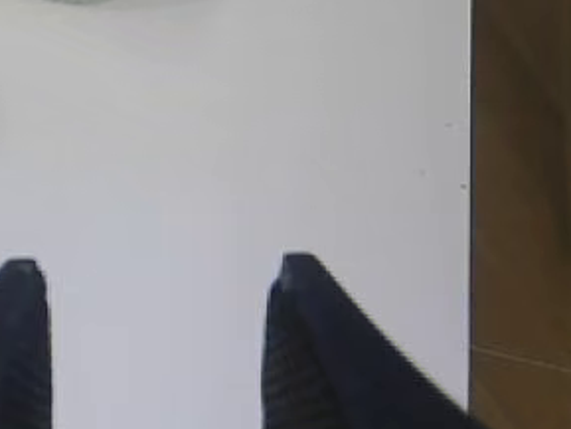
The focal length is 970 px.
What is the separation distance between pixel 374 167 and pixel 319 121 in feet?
0.137

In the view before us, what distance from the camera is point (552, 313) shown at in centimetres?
146.4

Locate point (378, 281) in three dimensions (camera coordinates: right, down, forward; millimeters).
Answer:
(51, 36, 559)

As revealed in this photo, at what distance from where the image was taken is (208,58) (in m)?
0.549

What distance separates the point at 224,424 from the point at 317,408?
0.416m

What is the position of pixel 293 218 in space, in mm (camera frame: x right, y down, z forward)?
(4, 2, 546)

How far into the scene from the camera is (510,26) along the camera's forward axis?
1572 mm

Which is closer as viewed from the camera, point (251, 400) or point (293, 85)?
point (251, 400)

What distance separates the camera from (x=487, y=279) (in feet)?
4.704

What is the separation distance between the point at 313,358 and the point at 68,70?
43.9 centimetres

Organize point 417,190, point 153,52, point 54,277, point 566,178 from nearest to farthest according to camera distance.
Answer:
point 54,277
point 153,52
point 417,190
point 566,178

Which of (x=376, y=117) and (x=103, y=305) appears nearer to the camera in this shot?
(x=103, y=305)

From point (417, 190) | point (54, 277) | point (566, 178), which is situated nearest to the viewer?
point (54, 277)

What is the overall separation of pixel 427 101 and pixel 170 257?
19.6 cm

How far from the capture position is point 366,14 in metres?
0.602

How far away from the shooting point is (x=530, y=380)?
1422 mm

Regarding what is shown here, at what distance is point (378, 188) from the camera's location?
22.61 inches

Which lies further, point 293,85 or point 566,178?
point 566,178

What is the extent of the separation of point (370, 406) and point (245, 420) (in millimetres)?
429

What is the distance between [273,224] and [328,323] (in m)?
0.439

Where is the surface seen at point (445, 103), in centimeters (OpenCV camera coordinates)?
(9.8, -6.8, 60.9)

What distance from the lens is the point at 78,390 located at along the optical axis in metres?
0.475

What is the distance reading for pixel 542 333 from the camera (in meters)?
1.449
